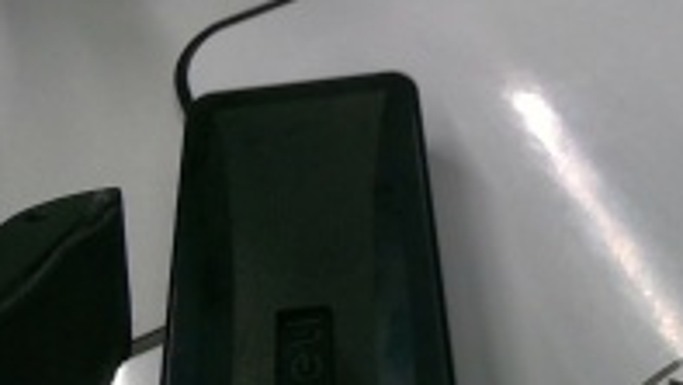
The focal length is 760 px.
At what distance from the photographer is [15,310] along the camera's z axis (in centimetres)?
7.0

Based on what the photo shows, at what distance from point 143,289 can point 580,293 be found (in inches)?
3.85

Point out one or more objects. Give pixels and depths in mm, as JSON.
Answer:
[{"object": "eraser block", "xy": [317, 338], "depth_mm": 130}]

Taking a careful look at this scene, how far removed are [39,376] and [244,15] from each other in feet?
0.521

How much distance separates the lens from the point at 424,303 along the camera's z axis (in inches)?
5.13

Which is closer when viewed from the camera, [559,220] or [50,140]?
[559,220]

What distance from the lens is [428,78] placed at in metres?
0.193

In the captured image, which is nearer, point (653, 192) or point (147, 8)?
point (653, 192)

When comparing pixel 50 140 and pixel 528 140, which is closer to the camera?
pixel 528 140

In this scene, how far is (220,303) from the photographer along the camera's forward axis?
5.34 inches

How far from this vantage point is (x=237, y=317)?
5.27 inches

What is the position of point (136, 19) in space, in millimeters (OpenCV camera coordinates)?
(-60, -51, 224)

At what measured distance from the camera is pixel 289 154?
0.491 feet

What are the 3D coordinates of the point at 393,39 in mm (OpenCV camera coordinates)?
(14, -41, 202)

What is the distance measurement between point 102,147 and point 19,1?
0.229ft

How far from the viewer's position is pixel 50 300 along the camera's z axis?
0.075 m

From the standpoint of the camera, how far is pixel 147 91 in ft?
0.685
